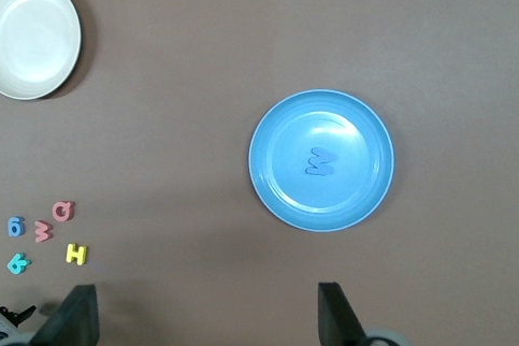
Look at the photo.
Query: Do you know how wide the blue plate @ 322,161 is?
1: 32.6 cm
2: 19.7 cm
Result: 2
